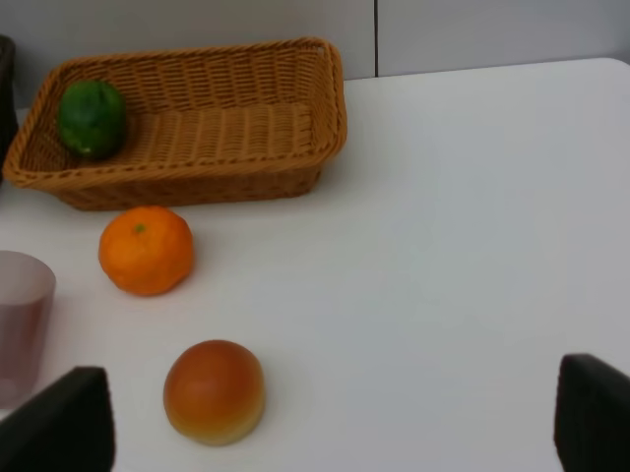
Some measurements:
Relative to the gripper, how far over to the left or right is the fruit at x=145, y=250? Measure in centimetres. Left: 13.3 cm.
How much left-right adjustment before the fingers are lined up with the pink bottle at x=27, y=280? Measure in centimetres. Left: 21.8 cm.
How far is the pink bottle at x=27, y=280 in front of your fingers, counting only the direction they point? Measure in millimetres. 303 mm.
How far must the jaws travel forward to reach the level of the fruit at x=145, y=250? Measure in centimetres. 31.9 cm.
